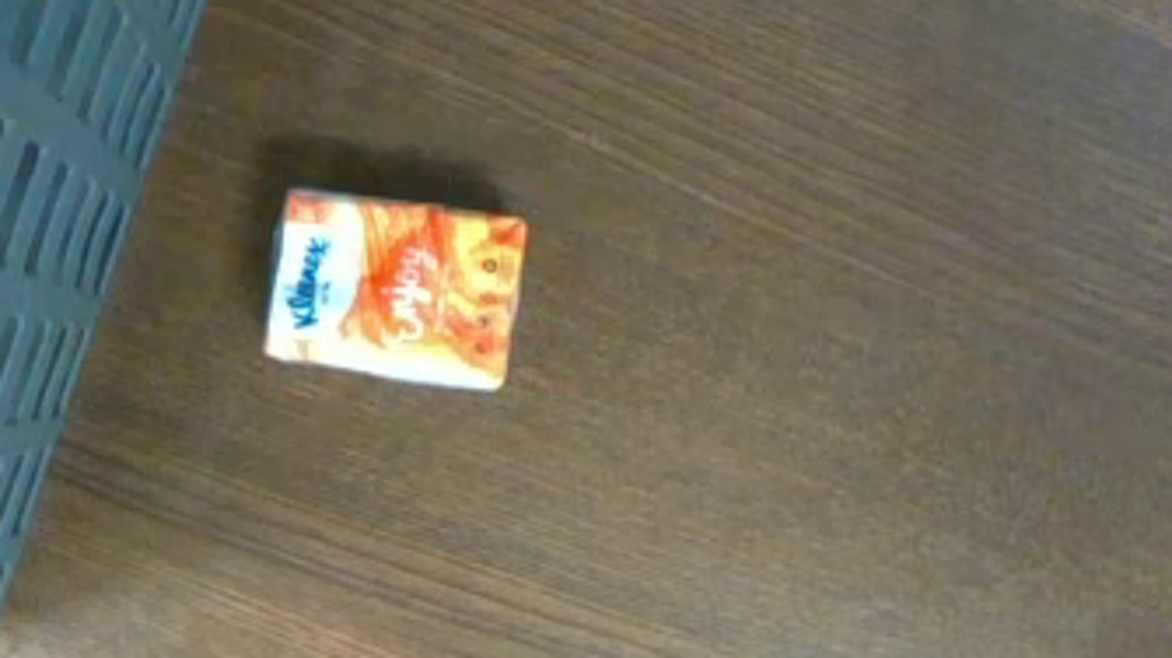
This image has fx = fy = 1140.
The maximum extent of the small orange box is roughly 7 centimetres.
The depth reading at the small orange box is 35 centimetres.
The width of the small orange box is 5 centimetres.
